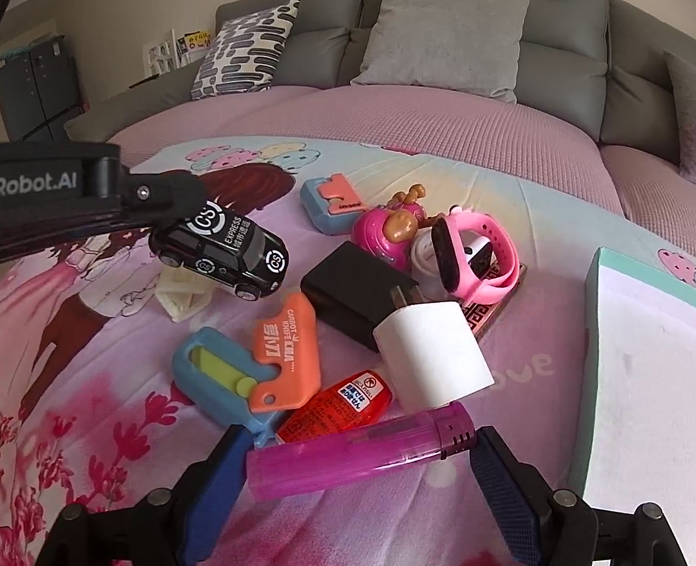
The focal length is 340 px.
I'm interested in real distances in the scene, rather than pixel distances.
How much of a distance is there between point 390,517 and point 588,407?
10.0 cm

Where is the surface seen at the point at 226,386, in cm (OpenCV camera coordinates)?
(-5.7, 4.6, 14.3)

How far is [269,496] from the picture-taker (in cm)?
9.1

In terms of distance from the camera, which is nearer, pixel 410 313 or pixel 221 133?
pixel 410 313

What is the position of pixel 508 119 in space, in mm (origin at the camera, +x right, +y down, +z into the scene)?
(283, -309, 512)

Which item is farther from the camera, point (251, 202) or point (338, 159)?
point (338, 159)

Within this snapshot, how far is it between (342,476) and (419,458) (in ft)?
0.086

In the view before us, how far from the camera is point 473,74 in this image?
2.071 ft

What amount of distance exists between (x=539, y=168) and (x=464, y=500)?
40.7 cm

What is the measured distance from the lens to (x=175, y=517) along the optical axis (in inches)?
2.33

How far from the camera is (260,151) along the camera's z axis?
40.6 centimetres

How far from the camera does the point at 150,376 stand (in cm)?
16.8

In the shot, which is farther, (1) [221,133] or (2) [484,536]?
(1) [221,133]

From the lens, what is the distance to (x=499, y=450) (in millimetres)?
85

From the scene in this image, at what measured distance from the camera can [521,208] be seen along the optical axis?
263 mm

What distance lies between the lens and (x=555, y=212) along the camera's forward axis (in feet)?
0.853

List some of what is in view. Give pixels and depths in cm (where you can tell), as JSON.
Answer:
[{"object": "purple lighter", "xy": [352, 453], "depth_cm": 9.7}, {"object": "teal-rimmed tray", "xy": [593, 302]}, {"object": "car", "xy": [221, 251], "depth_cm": 14.4}]

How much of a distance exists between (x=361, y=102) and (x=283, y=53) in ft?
2.049
